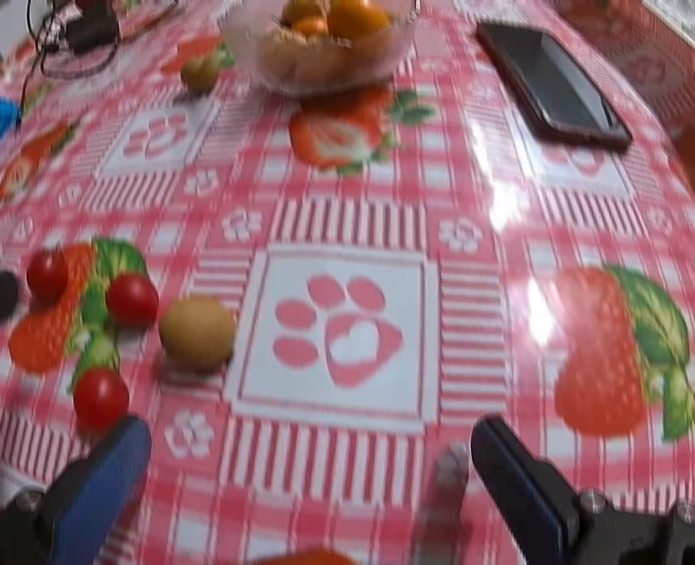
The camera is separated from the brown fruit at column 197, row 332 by 11.8 cm.
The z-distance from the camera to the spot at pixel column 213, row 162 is 19.0 cm.
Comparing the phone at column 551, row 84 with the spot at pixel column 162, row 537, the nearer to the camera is the spot at pixel column 162, row 537.
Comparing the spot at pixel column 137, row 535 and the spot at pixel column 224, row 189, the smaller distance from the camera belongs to the spot at pixel column 137, row 535.
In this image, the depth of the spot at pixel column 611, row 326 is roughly 13.5 cm.
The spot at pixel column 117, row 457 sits 7.8 cm from the camera.
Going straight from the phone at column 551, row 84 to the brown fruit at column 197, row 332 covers 25.6 cm.
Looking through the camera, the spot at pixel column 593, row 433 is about 11.5 cm away.
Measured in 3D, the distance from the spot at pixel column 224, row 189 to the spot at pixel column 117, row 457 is 13.6 cm.
